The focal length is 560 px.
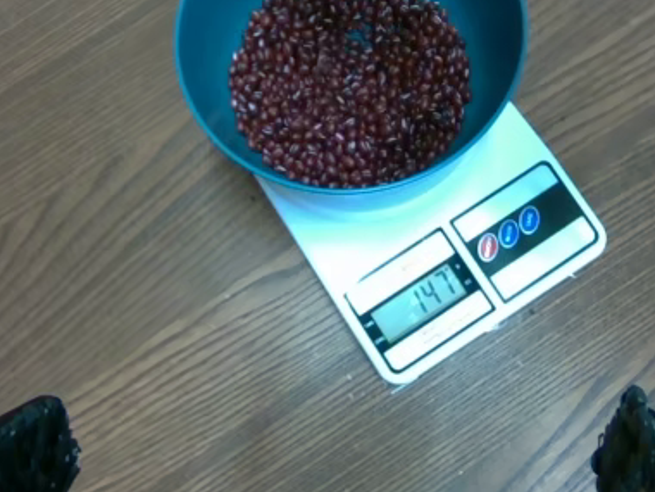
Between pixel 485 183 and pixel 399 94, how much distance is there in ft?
0.24

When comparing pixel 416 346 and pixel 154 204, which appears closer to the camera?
pixel 416 346

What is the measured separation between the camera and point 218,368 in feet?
1.10

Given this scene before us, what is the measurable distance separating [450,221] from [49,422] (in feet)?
0.85

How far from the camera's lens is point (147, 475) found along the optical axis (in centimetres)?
32.7

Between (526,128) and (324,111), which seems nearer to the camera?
(324,111)

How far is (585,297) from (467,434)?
10.4cm

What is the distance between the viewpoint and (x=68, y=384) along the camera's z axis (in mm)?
344

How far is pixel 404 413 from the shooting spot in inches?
12.57

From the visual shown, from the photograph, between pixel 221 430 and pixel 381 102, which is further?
pixel 221 430

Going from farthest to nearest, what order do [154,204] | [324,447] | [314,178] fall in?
[154,204], [324,447], [314,178]

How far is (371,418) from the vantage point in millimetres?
320

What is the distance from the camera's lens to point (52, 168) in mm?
377

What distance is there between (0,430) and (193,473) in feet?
0.88

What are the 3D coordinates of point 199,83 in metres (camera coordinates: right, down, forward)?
(-0.063, -0.080, 0.278)

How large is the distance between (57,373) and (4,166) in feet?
0.48

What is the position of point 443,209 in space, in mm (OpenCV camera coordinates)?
(67, -21, 320)

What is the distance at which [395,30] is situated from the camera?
31.4 cm

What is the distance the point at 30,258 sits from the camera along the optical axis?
0.36 meters

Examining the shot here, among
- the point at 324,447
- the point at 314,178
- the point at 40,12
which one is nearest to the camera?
the point at 314,178

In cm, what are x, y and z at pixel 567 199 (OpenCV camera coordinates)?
(13.9, -2.7, 31.6)

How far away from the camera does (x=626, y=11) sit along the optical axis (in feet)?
1.17

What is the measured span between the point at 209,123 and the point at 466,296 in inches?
6.55
